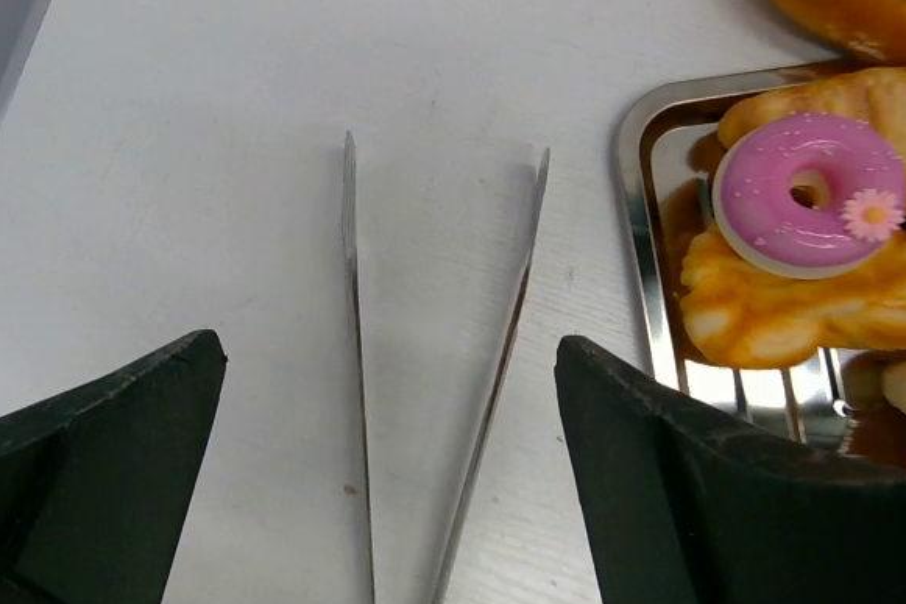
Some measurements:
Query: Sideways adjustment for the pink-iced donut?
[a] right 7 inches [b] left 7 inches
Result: a
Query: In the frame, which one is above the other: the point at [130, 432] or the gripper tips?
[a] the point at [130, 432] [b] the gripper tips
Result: b
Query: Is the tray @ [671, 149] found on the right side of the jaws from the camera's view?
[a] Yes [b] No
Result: a
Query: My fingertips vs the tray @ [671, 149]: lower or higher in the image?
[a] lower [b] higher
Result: a
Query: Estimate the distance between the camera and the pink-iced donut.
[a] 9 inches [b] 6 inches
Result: a
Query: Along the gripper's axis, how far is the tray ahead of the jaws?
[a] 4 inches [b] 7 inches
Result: b
